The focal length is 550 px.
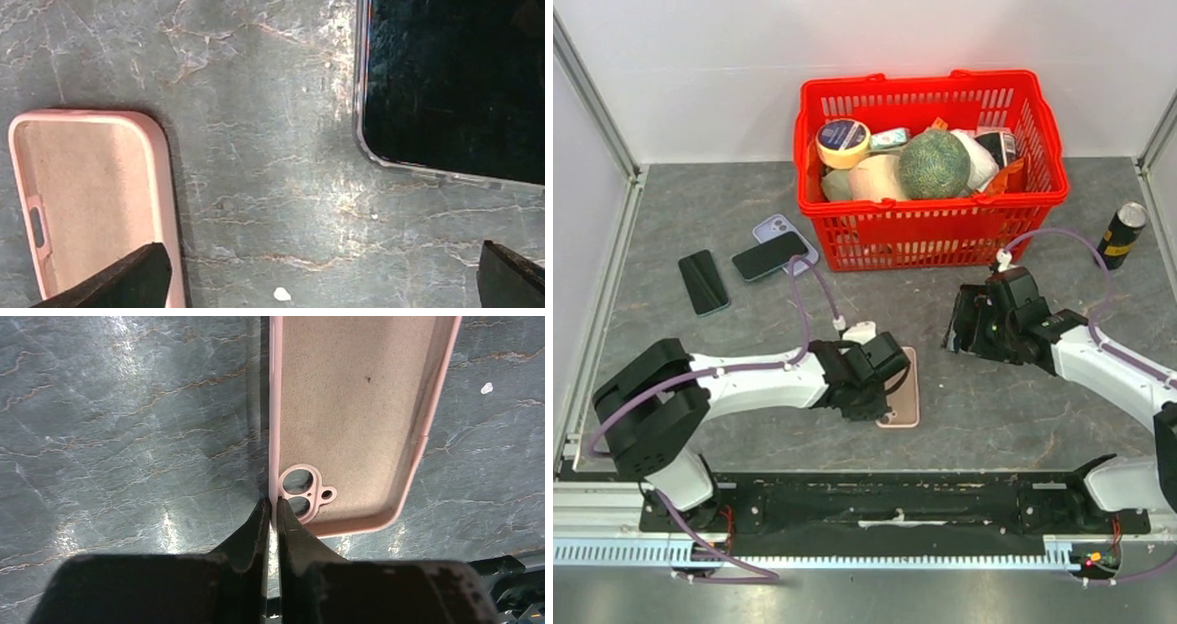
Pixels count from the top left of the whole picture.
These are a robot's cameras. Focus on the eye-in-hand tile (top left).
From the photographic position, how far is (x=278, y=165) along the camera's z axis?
0.20 meters

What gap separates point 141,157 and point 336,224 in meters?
0.09

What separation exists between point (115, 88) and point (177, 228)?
0.200 feet

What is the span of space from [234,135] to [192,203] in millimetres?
38

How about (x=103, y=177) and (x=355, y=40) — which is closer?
(x=355, y=40)

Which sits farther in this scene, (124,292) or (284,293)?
(284,293)

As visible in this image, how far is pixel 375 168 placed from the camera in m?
0.19

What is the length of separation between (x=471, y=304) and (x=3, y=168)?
8.63 inches

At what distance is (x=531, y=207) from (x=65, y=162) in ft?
0.63

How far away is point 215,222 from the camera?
22.4 cm

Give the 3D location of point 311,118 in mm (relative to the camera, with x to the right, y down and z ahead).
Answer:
(14, -12, 192)

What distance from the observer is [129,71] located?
22.2 cm

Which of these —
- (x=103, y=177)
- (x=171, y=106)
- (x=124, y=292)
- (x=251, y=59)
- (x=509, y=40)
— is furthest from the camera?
(x=103, y=177)

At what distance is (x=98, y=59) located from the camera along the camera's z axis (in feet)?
0.75

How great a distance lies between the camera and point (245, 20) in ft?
0.64

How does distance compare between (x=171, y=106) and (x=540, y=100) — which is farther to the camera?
(x=171, y=106)

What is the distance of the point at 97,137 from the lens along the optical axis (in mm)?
237

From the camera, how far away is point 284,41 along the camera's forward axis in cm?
18.9

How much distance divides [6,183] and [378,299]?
18.5 centimetres

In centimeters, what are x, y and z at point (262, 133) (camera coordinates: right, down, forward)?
(-0.3, -0.7, 20.3)

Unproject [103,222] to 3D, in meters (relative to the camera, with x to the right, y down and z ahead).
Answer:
(-0.074, 0.031, 0.251)

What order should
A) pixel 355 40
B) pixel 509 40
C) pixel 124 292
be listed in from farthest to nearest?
pixel 355 40 > pixel 509 40 > pixel 124 292

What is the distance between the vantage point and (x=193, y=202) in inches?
8.90
